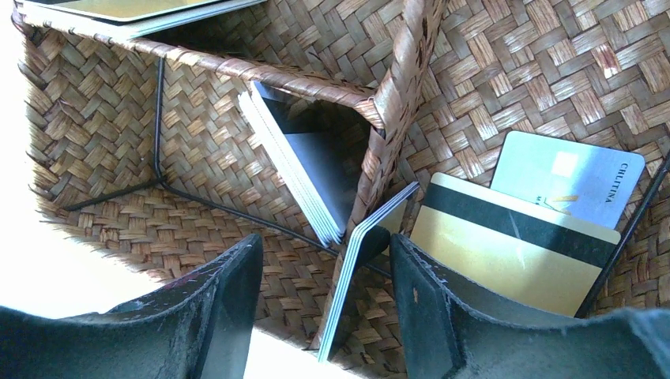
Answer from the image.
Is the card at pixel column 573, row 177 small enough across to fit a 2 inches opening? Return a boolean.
True
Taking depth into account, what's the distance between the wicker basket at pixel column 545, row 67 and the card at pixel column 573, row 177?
2.0 inches.
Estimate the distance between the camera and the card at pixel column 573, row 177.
6.0 inches.
